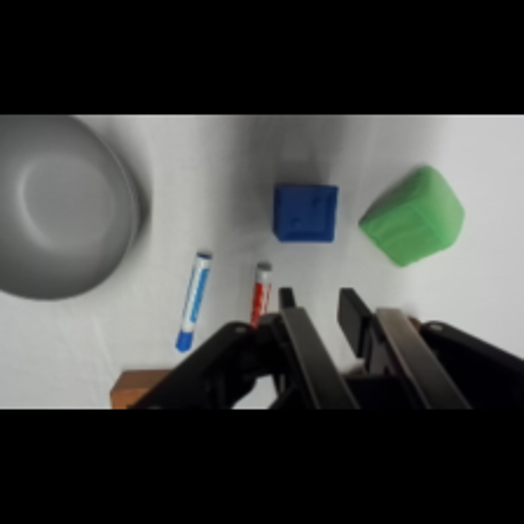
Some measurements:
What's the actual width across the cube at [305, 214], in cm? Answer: 6.1 cm.
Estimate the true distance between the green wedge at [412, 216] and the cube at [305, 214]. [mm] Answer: 121 mm.
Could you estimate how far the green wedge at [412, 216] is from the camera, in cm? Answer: 30.5 cm.
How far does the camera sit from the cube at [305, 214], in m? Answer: 0.284 m.
